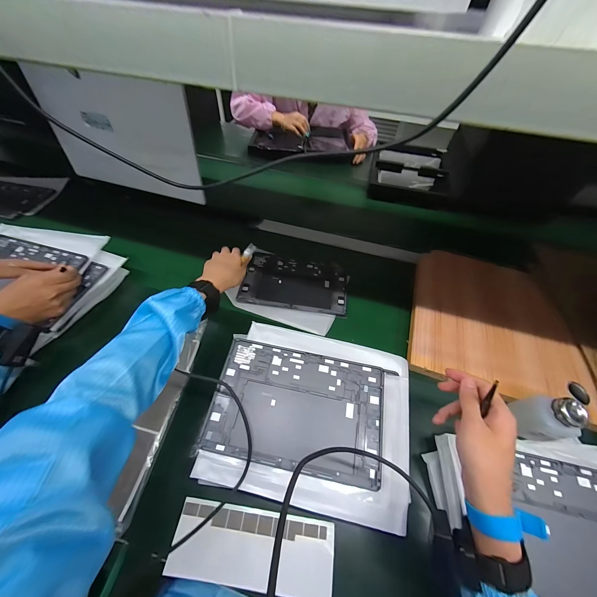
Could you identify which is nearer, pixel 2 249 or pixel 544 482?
pixel 544 482

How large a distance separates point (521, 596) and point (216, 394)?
0.390 m

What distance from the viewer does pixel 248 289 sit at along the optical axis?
621 mm

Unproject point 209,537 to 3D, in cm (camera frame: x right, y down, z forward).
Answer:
(-12.3, 33.3, 36.0)

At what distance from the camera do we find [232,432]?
0.374 meters

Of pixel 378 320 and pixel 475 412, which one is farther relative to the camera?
pixel 378 320

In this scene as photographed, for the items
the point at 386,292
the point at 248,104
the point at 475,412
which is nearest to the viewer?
the point at 475,412

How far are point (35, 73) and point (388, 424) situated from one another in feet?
3.314

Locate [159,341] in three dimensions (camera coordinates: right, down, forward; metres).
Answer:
(-0.190, 0.059, 0.353)

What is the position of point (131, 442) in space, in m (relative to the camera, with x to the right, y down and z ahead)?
(-0.203, 0.175, 0.314)

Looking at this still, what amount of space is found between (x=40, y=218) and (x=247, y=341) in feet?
2.727

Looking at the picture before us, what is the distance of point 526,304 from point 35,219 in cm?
134.7

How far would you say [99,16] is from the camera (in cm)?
39.3

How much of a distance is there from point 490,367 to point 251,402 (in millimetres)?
450

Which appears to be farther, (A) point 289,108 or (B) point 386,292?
(A) point 289,108

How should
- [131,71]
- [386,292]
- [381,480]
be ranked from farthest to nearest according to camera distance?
[386,292]
[131,71]
[381,480]

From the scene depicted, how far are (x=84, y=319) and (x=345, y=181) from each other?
41.90 inches

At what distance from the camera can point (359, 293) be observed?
78.0 centimetres

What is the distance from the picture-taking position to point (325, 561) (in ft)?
1.152

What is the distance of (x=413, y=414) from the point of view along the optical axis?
1.560ft

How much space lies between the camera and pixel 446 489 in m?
0.384

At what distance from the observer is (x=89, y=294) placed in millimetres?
557

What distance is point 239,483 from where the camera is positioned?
0.341m
